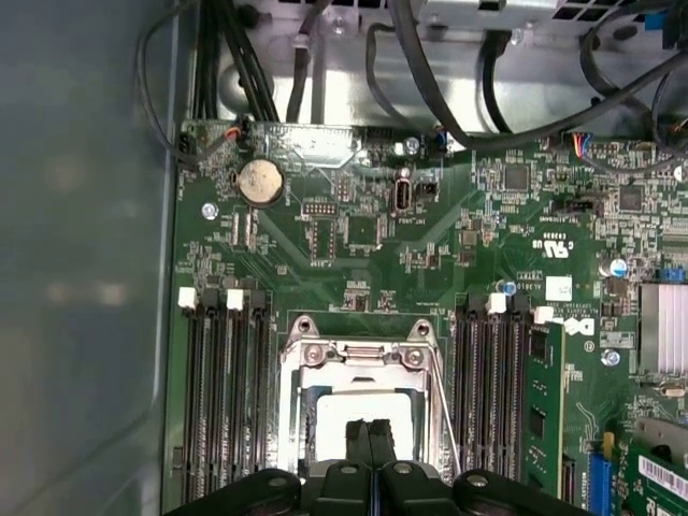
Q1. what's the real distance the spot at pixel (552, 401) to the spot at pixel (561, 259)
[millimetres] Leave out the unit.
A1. 69

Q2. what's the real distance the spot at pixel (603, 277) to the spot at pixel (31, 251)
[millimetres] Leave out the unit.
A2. 230

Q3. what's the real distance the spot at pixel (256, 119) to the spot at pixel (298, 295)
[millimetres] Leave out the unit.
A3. 91

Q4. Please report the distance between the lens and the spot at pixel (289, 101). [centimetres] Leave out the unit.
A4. 21.8

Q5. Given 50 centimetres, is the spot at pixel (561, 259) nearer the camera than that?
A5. yes

